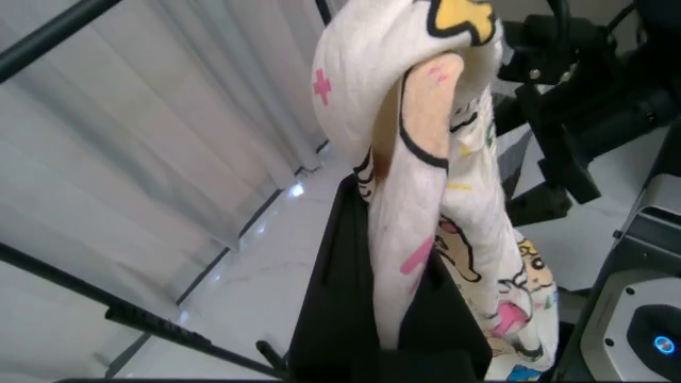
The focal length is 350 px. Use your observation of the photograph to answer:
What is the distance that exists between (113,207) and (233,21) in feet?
2.606

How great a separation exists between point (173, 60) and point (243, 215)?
0.744 meters

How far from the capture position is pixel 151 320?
69.3 centimetres

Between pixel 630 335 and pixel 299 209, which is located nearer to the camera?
pixel 630 335

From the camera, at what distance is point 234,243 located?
160.3 centimetres

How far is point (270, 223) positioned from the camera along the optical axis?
5.433 ft

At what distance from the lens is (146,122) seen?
1218mm

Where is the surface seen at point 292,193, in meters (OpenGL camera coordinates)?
(-0.231, 0.004, -1.721)

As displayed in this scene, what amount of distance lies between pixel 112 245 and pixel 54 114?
1.667ft

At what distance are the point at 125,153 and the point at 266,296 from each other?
2.478 ft

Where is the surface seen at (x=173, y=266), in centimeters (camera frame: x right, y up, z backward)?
(-72.1, -31.8, -150.3)

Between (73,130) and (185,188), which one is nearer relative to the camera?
(73,130)

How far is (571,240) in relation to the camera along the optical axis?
1.121 metres

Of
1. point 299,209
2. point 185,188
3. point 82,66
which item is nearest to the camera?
point 82,66

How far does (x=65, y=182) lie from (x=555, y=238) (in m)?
1.614

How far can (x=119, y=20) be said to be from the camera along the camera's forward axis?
103.8 centimetres

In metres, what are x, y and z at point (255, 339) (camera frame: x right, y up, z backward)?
(-0.317, -0.561, -1.320)

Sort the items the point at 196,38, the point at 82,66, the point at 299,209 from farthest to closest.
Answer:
the point at 299,209 → the point at 196,38 → the point at 82,66

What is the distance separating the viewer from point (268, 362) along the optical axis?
1240mm

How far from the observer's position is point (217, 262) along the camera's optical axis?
63.39 inches

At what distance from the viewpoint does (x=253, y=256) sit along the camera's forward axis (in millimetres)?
1570

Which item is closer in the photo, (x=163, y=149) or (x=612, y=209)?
(x=612, y=209)

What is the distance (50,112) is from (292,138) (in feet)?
2.849
